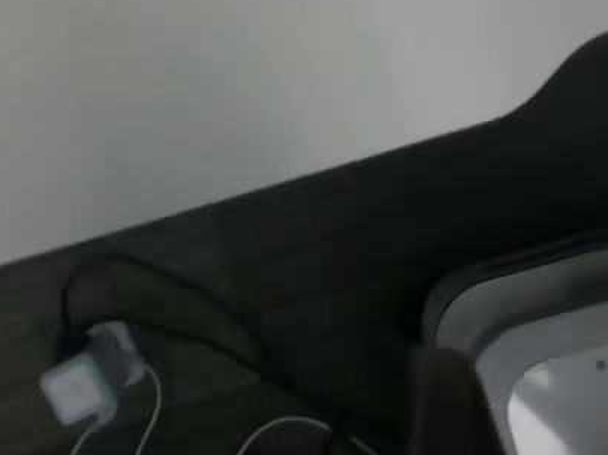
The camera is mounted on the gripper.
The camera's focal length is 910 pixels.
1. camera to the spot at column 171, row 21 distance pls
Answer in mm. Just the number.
450
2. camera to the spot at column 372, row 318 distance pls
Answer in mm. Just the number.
1373
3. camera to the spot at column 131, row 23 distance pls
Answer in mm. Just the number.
450
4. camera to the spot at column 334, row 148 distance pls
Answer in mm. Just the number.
458
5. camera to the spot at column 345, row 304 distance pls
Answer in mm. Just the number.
1374
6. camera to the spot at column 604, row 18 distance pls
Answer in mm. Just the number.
451
